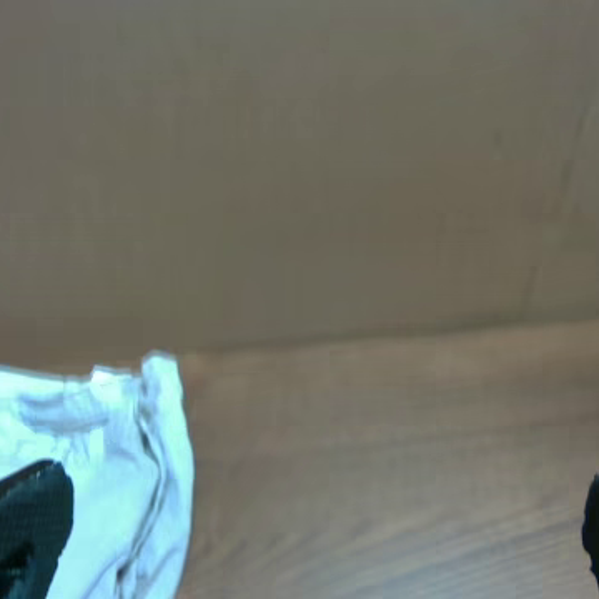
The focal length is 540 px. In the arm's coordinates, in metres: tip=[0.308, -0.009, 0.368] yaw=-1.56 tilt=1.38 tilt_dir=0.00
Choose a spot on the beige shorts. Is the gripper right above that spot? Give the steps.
Beige shorts: at (94, 483)
Spot straight below the gripper: below the image
Offset right in the image ≈ -0.191 m
Offset up in the image ≈ 0.222 m
Image right, in the arm's axes = (cos(yaw), sin(yaw)) = (cos(-1.56), sin(-1.56)) = (0.011, -1.000)
Image up, in the arm's axes = (-sin(yaw), cos(yaw)) = (1.000, 0.011)
Move = offset right * image right + offset up * image up = -0.191 * (0.011, -1.000) + 0.222 * (1.000, 0.011) = (0.220, 0.193) m
Target = tip + move = (0.308, -0.009) + (0.220, 0.193) = (0.528, 0.184) m
Distance to move = sqrt(0.220^2 + 0.193^2) = 0.293 m
Lined up (within 0.02 m)? 0.293 >= 0.02, so no
